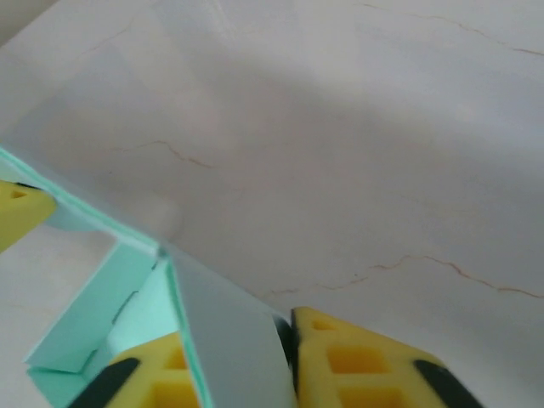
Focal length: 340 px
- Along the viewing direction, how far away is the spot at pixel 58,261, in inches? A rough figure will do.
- Roughly 11 inches.
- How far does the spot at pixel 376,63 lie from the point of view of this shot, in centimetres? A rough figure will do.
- Roughly 27 centimetres.
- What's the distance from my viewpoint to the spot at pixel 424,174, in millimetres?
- Roughly 218 millimetres.
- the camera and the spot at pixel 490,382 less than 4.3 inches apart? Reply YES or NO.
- NO.
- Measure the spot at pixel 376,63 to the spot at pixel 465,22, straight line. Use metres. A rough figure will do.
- Roughly 0.07 metres.
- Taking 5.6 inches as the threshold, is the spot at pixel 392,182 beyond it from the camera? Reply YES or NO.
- YES.
